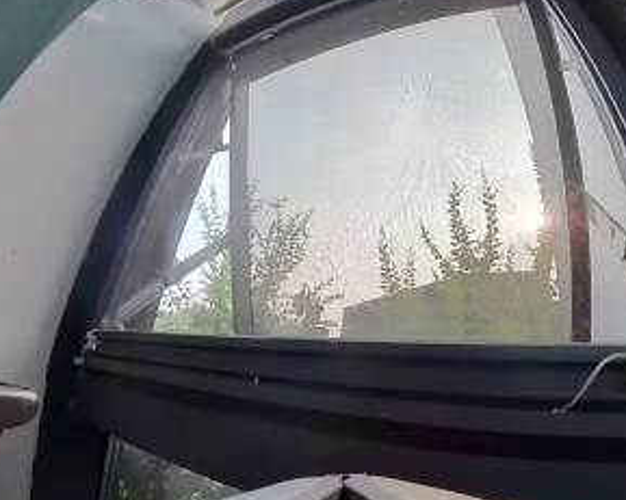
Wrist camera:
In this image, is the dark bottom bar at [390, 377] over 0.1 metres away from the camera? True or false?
true
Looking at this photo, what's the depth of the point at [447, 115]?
57.1 centimetres
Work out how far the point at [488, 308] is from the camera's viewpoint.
49.6 centimetres
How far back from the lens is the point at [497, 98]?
52.9 centimetres
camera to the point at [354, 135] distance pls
66.2 centimetres
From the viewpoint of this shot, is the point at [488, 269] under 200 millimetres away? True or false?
false
